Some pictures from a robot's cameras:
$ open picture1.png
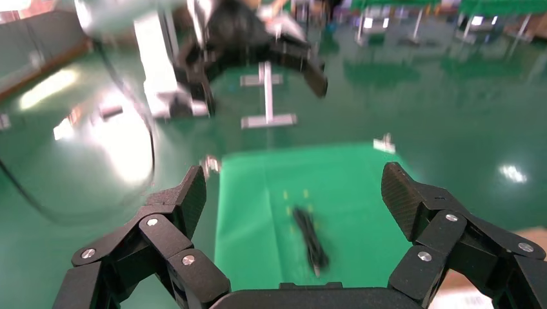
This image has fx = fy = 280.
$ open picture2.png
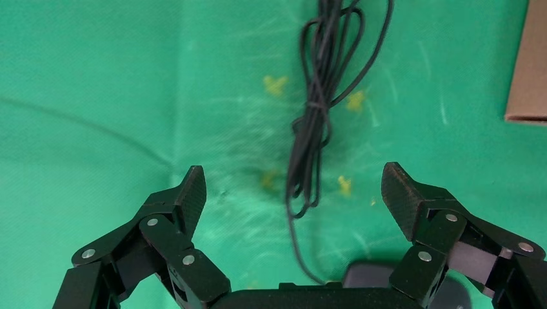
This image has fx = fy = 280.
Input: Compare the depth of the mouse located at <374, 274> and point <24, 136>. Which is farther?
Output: mouse located at <374, 274>
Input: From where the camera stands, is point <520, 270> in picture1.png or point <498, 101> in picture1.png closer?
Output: point <520, 270> in picture1.png
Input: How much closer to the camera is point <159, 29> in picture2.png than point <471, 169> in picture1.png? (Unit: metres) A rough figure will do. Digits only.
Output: 1.3
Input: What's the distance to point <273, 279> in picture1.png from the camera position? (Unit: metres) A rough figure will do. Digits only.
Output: 0.5
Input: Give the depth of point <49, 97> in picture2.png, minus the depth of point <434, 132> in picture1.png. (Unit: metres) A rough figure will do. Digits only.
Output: -1.5
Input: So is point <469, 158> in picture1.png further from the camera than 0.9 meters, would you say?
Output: yes
